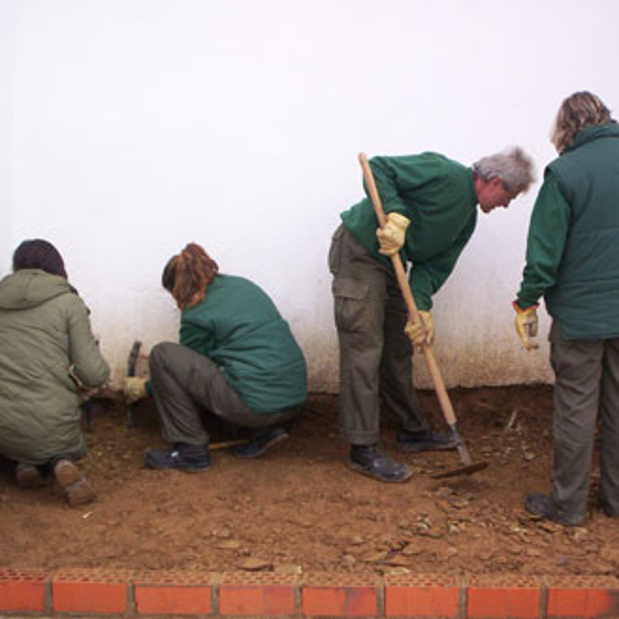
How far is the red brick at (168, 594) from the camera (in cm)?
281.1
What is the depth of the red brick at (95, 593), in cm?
280.5
